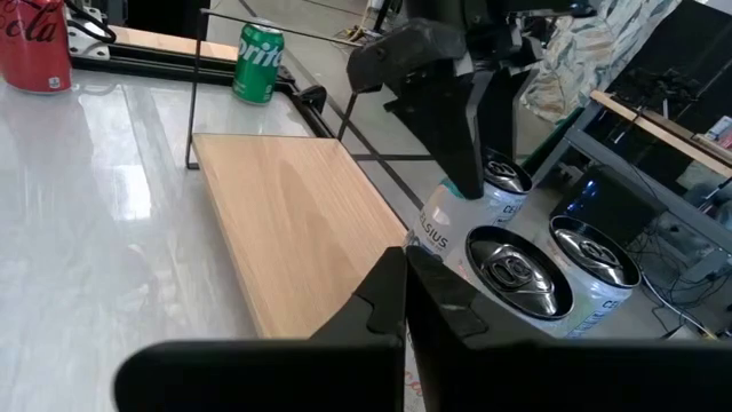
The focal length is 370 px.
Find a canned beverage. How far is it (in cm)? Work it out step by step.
Position in the image: (593, 261)
Endpoints: (542, 232), (609, 313)
Size in the image = √((609 − 542)² + (313 − 232)²) = 105 px
True size ≈ 5.7 cm
Distance from the camera = focal length × true size ÷ size in the image = 370 × 5.7 ÷ 105 = 20.1 cm
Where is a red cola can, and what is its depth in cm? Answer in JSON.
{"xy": [34, 38], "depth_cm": 41.1}
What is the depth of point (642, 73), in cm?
269.2
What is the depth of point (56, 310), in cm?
27.4
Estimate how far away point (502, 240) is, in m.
0.187
